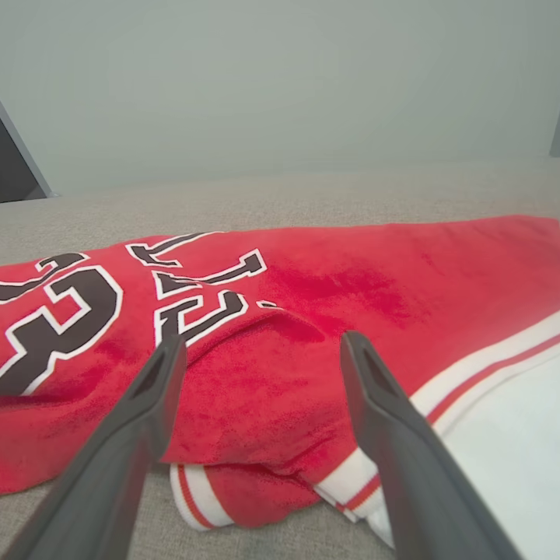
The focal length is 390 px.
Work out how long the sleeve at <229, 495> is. 5.2 centimetres
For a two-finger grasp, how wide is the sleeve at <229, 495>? 2.2 centimetres
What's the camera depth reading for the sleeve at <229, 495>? 13.4 centimetres
